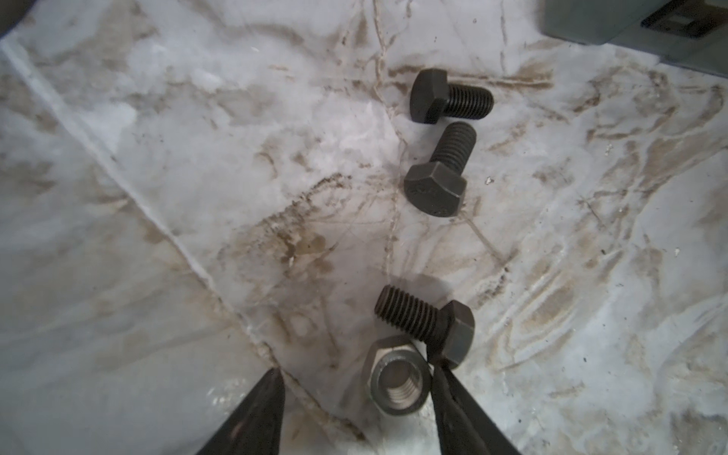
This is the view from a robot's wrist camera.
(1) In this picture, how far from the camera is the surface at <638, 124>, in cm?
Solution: 12 centimetres
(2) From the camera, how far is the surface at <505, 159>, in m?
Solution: 0.12 metres
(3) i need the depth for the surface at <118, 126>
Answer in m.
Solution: 0.10 metres
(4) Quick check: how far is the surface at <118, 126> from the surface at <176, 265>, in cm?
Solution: 5 centimetres
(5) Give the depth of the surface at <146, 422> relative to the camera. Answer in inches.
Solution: 4 inches
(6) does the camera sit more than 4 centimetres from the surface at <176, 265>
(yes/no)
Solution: yes
